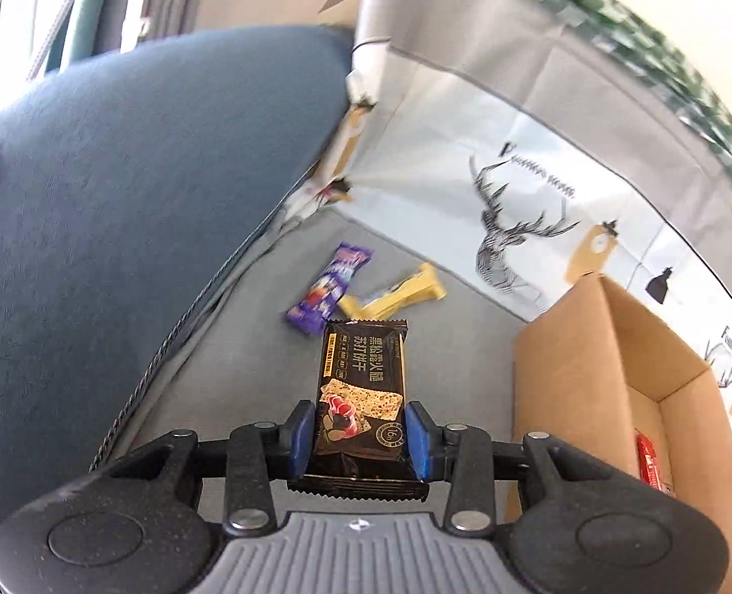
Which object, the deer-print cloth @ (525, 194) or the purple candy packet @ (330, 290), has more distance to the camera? deer-print cloth
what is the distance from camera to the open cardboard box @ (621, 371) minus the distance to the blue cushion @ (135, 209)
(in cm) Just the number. 8.3
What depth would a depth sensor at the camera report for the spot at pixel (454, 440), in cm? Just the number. 9.7
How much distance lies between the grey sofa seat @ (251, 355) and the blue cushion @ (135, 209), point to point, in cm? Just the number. 15.5
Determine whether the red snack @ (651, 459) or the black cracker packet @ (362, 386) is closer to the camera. black cracker packet
